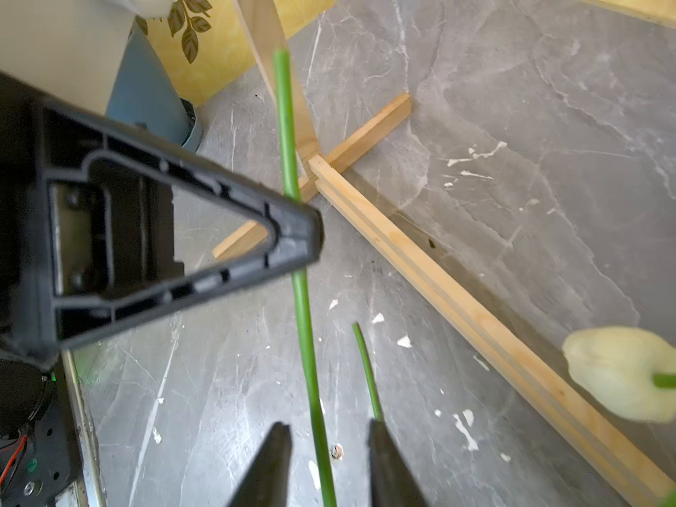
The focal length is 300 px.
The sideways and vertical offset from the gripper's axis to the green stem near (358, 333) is 0.030 m to the right and 0.077 m down.
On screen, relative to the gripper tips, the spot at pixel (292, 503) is lower.
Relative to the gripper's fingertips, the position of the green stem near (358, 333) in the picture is higher.
